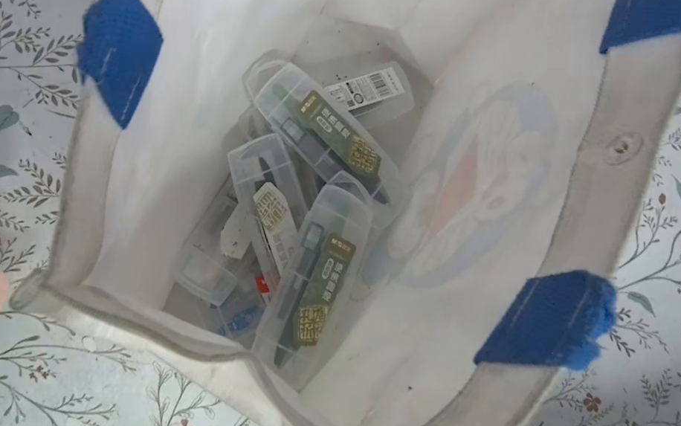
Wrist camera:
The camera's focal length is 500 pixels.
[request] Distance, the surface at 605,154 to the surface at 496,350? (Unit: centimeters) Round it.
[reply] 9 cm
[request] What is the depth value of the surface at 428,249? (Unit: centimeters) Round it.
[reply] 29 cm
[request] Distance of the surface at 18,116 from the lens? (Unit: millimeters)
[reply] 351 mm
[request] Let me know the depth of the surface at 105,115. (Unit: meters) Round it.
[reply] 0.15 m
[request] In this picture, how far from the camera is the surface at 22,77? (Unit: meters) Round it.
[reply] 0.36 m
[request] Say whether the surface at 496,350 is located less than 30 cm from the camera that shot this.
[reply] yes
